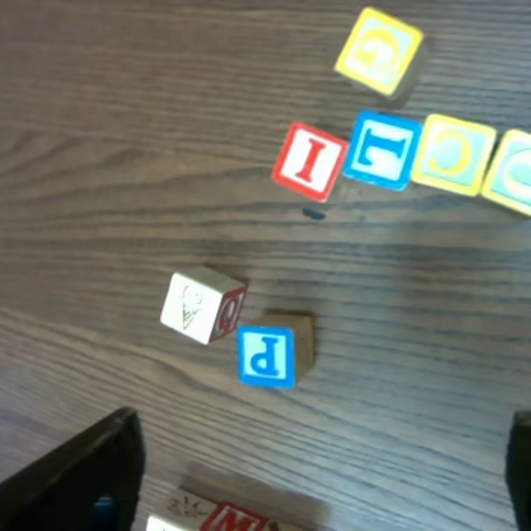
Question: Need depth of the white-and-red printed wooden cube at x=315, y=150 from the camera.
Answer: Roughly 0.225 m

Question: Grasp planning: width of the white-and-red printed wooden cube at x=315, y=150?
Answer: Roughly 0.029 m

